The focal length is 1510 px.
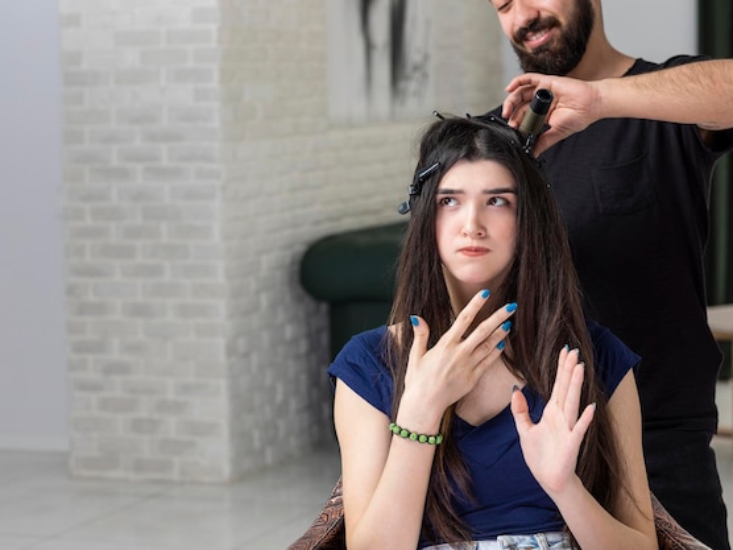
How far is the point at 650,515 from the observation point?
2231 millimetres

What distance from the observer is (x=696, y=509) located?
2606mm

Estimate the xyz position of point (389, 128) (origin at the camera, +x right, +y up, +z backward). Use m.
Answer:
(0.11, 0.67, -6.89)

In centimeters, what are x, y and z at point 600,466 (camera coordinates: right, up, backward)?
(34, -28, -221)

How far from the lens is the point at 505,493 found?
219 centimetres

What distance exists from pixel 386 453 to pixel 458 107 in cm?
562

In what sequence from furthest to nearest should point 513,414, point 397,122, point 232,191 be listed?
point 397,122
point 232,191
point 513,414

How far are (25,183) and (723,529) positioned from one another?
4.14 meters

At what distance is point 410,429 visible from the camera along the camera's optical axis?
2.10 m

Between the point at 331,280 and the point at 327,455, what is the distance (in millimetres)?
751

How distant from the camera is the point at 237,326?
5.63 m

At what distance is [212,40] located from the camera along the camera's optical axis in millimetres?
5427

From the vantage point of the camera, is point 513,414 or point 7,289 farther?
point 7,289

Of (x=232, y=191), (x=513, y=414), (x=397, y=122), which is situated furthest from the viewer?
(x=397, y=122)

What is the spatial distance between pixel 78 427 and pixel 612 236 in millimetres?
3591

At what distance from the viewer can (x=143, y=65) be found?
18.1ft

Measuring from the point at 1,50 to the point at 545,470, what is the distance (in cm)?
458

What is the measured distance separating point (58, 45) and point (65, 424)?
5.08 feet

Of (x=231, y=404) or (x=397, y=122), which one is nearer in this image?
(x=231, y=404)

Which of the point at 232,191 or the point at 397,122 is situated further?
the point at 397,122

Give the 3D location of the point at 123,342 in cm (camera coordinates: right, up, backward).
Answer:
(-92, -25, -569)

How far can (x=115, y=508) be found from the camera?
5295 millimetres

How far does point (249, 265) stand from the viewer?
5693 millimetres
